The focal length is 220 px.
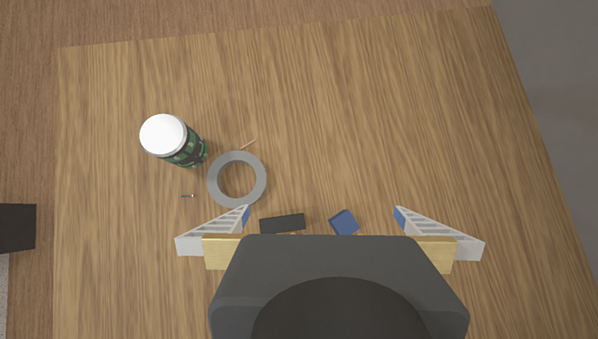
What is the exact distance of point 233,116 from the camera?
0.480 meters

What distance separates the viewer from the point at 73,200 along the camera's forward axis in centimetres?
42.9

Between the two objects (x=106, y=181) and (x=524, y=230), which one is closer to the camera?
(x=106, y=181)

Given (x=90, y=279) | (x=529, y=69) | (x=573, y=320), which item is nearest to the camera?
(x=90, y=279)

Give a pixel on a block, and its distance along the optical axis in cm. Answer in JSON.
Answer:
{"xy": [282, 224], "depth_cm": 41.4}

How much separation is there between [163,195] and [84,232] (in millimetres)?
154

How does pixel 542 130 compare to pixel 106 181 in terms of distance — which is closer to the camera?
pixel 106 181

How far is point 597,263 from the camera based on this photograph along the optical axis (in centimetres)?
45.8

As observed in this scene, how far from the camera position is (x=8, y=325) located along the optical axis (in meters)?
1.090

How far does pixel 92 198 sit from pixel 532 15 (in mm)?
1014

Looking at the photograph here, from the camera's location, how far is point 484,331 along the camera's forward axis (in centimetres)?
43.4

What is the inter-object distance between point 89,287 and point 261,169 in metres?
0.377

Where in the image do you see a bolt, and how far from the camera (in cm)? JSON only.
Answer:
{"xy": [187, 195], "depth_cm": 43.9}

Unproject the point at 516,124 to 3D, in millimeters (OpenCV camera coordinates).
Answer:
(509, -105, 520)

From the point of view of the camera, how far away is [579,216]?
1.558ft

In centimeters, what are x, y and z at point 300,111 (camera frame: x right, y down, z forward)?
(0.4, -12.7, 49.2)

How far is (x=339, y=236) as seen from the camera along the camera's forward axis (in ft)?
0.349

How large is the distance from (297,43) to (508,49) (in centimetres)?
52.9

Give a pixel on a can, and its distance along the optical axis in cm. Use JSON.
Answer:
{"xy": [173, 140], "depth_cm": 35.2}

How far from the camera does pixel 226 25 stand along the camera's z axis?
146.2 centimetres
